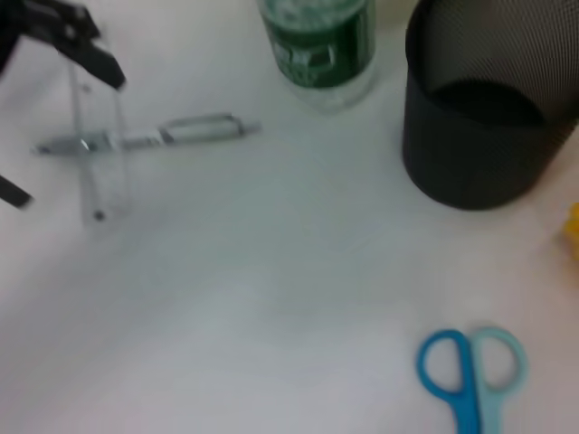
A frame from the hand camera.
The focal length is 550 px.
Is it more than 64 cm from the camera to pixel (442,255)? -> no
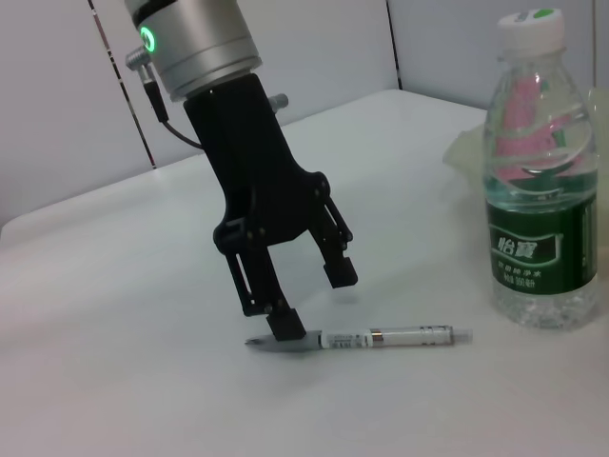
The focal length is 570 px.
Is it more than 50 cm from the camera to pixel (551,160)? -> no
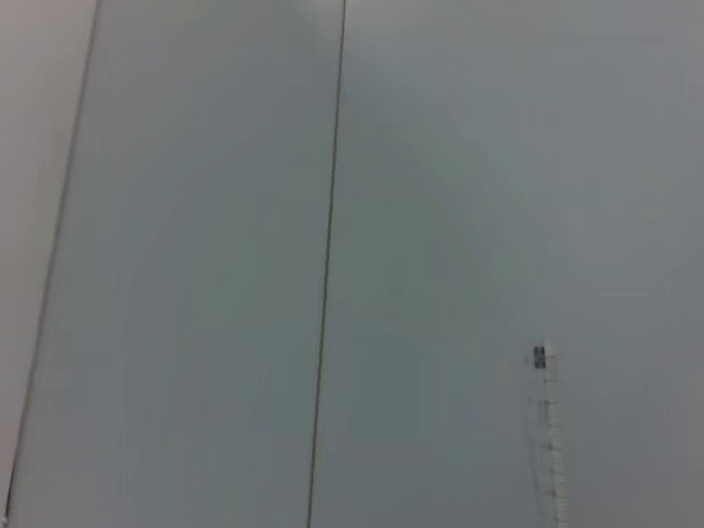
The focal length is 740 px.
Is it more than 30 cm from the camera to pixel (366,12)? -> yes
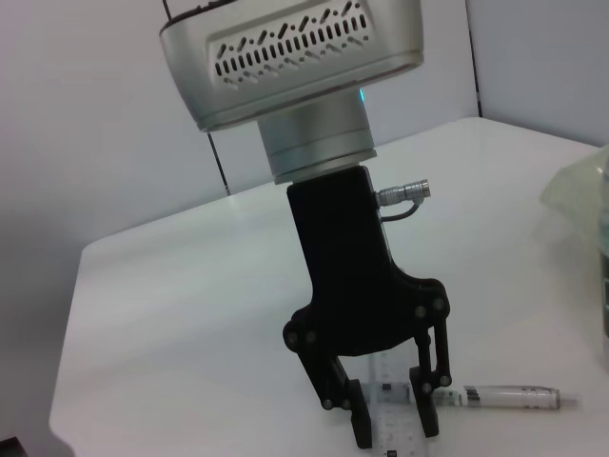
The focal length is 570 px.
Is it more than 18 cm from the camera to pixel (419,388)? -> yes
